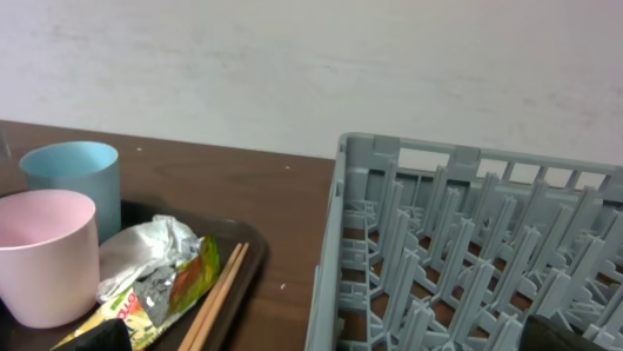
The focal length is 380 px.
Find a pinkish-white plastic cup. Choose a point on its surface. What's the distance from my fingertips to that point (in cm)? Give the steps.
Where the fingertips would meet: pixel (326, 350), depth ≈ 9.5 cm
Pinkish-white plastic cup: pixel (57, 258), depth ≈ 25.2 cm
Ahead = object depth - fingertip depth = 25.2 - 9.5 = 15.7 cm
Right of the fingertips ≈ -17.9 cm
Down from the fingertips ≈ -0.3 cm
Total distance = √(ahead² + right² + down²) = √(15.7² + (-17.9)² + (-0.3)²) = 23.8 cm
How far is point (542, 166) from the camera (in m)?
0.431
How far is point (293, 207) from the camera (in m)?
0.473
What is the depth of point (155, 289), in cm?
28.4
